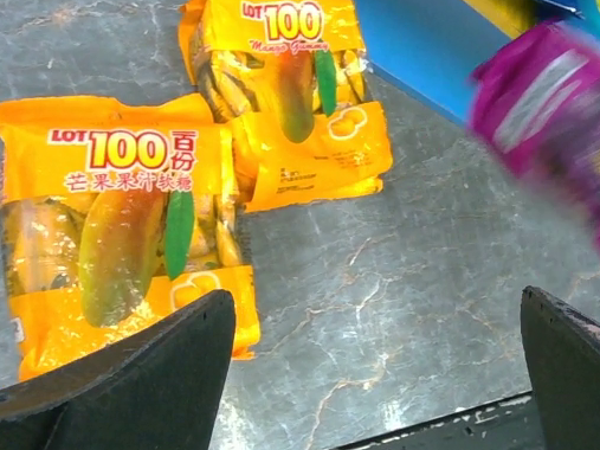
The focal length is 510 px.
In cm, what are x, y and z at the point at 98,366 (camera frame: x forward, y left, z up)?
(9.5, 3.5, -2.5)

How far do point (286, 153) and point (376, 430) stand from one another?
24.5 cm

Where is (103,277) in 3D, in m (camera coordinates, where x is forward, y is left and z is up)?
(0.295, 0.104, -0.029)

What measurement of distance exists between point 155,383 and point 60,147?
0.235m

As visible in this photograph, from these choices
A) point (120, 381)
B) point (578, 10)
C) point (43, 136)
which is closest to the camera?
point (120, 381)

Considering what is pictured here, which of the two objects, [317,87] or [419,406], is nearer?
[317,87]

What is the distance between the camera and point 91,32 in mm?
392

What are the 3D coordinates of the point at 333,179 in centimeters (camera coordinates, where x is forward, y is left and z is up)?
(39.4, -2.7, 3.5)

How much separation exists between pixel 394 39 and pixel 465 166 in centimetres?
15.0

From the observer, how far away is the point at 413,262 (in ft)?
1.568

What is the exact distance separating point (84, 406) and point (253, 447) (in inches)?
13.12

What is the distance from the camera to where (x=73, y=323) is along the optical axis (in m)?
0.286

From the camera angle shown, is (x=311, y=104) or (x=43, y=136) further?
(x=311, y=104)

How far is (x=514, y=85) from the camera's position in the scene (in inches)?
9.80

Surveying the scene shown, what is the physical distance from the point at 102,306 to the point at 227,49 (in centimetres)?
19.3

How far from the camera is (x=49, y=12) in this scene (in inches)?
15.06

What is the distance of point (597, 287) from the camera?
595 millimetres

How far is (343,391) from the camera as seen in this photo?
0.422 meters

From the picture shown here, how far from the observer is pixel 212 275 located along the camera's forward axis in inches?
13.19

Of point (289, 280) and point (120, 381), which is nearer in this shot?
point (120, 381)

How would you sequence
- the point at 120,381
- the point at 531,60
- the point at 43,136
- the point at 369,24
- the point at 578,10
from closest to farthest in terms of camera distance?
the point at 120,381
the point at 531,60
the point at 43,136
the point at 578,10
the point at 369,24

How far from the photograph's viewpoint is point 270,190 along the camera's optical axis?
369 millimetres

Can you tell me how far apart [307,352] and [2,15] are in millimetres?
314
